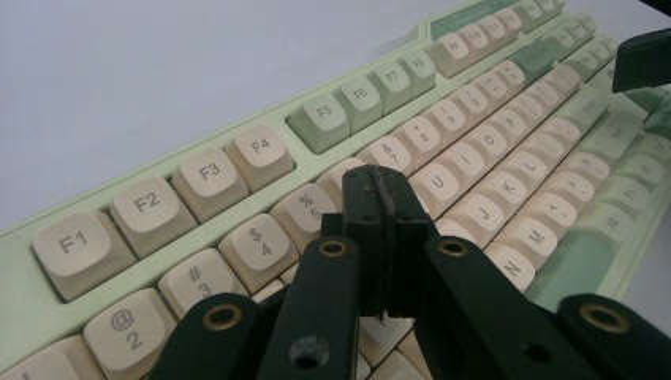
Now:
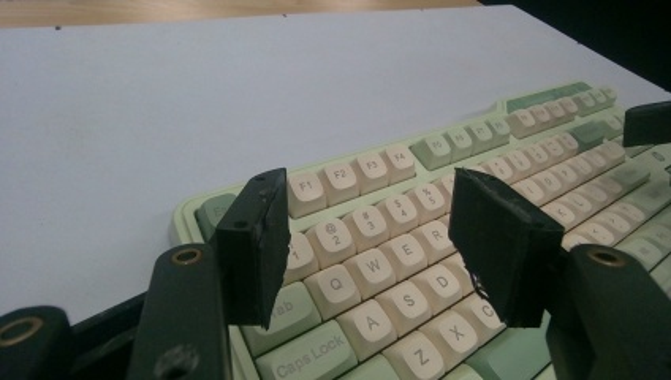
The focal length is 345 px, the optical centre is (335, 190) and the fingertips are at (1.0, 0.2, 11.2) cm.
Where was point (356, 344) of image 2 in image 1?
out of view
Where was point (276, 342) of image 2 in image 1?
out of view
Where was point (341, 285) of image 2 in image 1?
out of view
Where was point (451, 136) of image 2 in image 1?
[347, 94]
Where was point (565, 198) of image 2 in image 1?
[512, 162]
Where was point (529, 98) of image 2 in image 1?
[459, 15]
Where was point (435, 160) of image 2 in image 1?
[325, 137]
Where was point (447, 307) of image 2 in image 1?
out of view
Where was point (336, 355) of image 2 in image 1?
out of view
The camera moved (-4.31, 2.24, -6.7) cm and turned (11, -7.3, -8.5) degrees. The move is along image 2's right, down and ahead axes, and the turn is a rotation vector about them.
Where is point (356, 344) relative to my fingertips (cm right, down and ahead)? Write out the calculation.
In image 1: out of view, so can't triangulate
Depth by eye ~ 12.2 cm
Right of the camera = (x - centre x) * depth / focal length = (356 - 335) * 12.2 / 345 = 0.7 cm
Down from the camera = (y - centre y) * depth / focal length = (344 - 190) * 12.2 / 345 = 5.4 cm
Offset = (right, down, depth) - fingertips = (0.7, 5.4, 12.2) - (1.0, 0.2, 11.2) = (-0.3, 5.2, 1.0) cm
If I closed now, would that point be between the fingertips? no
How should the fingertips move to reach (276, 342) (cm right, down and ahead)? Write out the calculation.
In image 1: out of view, so can't triangulate
Depth by eye ~ 11.9 cm
Right of the camera = (x - centre x) * depth / focal length = (276 - 335) * 11.9 / 345 = -2.0 cm
Down from the camera = (y - centre y) * depth / focal length = (342 - 190) * 11.9 / 345 = 5.2 cm
Offset = (right, down, depth) - fingertips = (-2.0, 5.2, 11.9) - (1.0, 0.2, 11.2) = (-3.0, 5.0, 0.7) cm
If I closed now, would that point be between the fingertips? no
